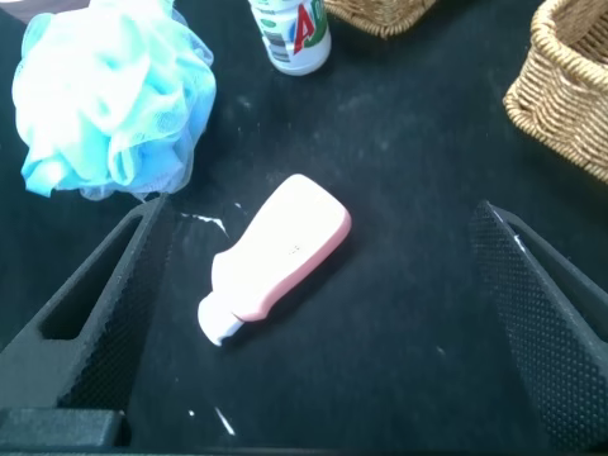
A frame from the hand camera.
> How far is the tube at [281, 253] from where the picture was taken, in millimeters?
254 millimeters
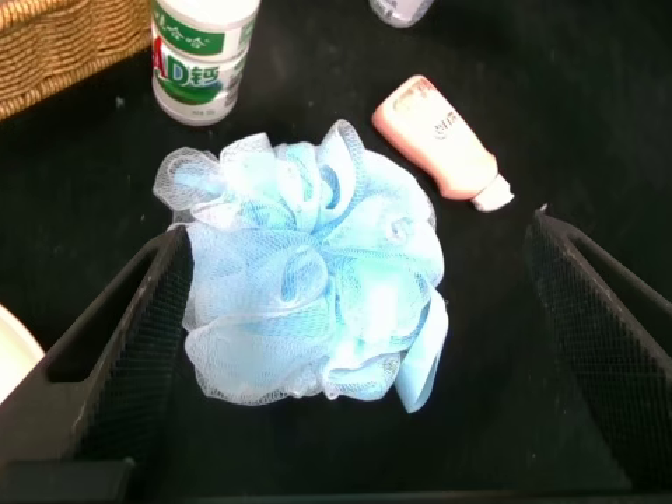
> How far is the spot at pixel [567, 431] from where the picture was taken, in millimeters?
320 millimeters
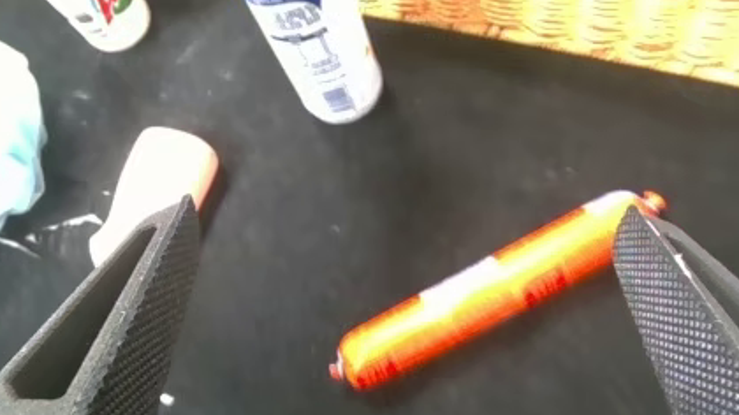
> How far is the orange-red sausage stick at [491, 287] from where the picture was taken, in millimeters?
269 millimeters
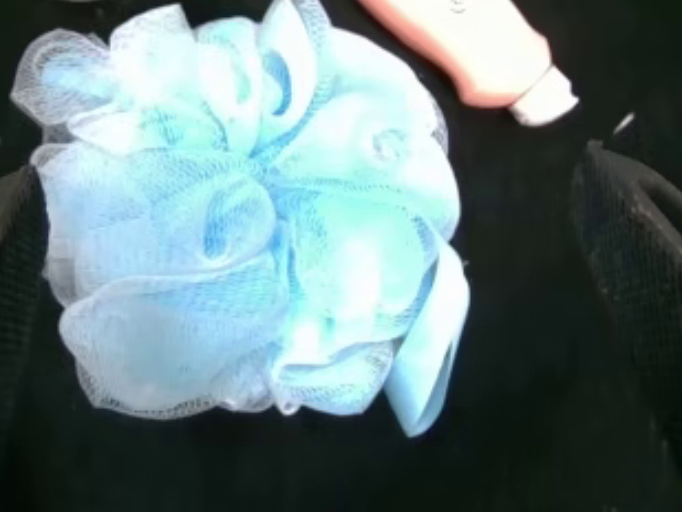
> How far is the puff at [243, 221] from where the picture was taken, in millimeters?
186 millimeters
